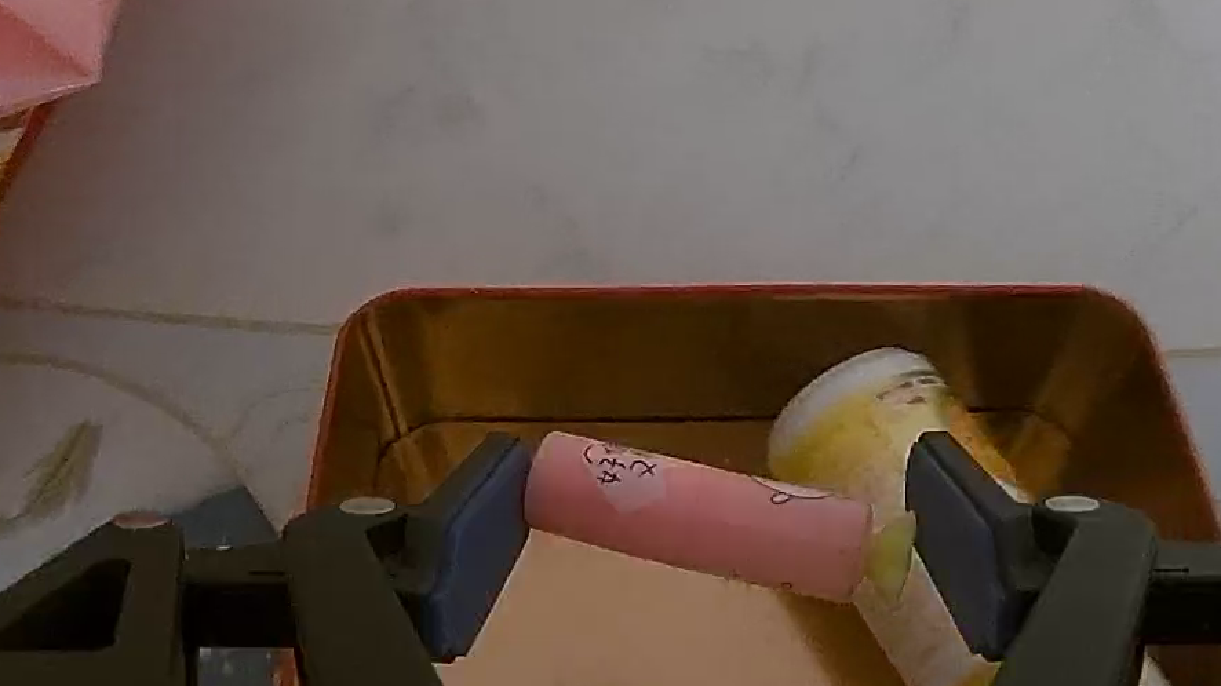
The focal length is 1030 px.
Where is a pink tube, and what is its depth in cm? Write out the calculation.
Position in the image: (678, 511)
Endpoints: (706, 572), (729, 471)
Size in pixels = √((729 - 706)² + (572 - 471)²) = 104 px
Real size ≈ 1.5 cm
Distance = focal length × real size / size in pixels = 1030 × 1.5 / 104 = 14.9 cm
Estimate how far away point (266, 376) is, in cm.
26.9
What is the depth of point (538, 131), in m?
0.348
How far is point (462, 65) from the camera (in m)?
0.371
